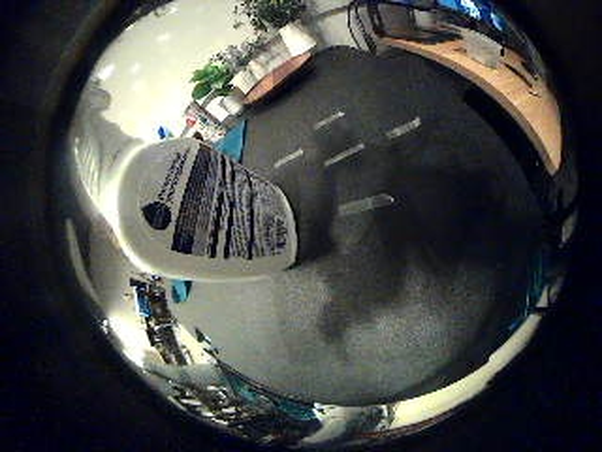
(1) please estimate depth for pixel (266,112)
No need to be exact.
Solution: 33 cm
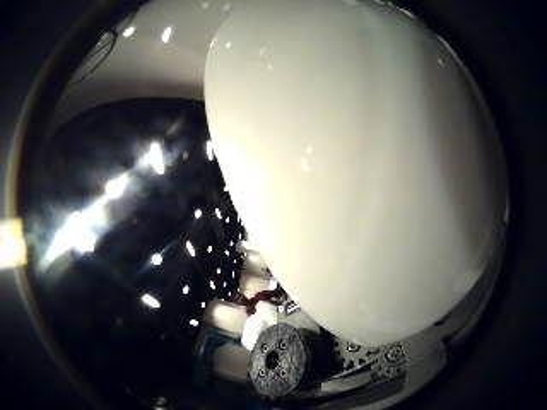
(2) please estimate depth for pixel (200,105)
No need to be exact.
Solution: 296 cm
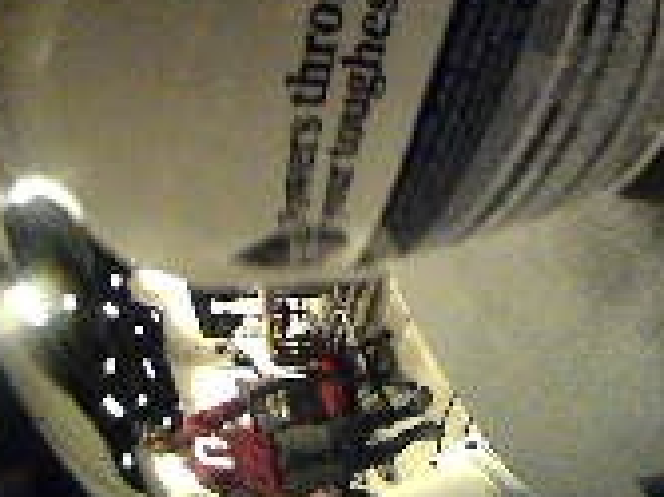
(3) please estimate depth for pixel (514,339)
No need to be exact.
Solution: 17 cm
